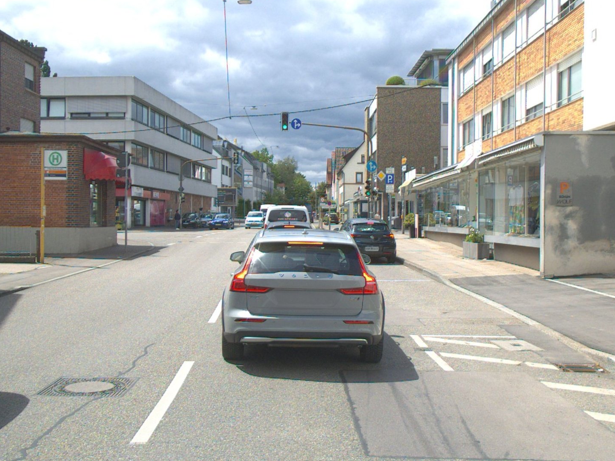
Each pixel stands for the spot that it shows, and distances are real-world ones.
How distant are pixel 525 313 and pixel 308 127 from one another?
26763 mm

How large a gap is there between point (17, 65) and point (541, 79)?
85.5ft

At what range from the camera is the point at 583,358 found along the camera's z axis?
8382 mm

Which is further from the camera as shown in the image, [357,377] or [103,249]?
[103,249]

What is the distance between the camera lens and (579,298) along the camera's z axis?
43.8 ft

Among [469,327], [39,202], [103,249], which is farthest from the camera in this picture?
[103,249]

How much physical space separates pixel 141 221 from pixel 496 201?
155ft

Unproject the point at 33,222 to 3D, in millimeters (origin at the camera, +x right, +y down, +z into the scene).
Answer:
(-10184, -281, 25731)

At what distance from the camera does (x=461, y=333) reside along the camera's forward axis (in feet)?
33.1

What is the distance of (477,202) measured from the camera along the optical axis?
94.4ft

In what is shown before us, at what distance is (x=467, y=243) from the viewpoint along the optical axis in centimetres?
2425

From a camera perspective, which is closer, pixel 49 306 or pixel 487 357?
pixel 487 357

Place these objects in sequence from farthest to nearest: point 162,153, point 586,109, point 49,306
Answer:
point 162,153, point 586,109, point 49,306

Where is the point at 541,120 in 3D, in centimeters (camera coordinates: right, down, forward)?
(845, -379, 2482)

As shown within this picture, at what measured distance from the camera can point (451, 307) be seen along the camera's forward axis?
42.7ft

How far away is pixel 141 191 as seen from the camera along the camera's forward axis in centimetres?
6079

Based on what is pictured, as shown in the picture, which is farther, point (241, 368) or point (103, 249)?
point (103, 249)

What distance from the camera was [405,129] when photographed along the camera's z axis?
54772 millimetres

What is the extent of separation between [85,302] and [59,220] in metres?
13.5

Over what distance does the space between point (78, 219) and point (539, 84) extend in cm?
1774

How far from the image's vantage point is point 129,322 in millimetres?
10760

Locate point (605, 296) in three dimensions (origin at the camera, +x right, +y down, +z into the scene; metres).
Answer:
(5.76, 1.22, 13.30)

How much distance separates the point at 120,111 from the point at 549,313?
172 ft
